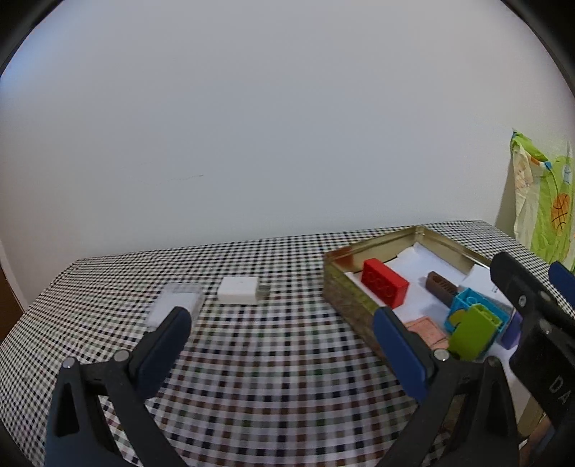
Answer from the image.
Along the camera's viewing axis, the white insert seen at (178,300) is 264 mm out.
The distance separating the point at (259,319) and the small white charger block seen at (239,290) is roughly 47 mm.
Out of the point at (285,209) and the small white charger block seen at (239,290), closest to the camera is the small white charger block seen at (239,290).
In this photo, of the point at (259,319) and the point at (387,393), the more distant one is the point at (259,319).
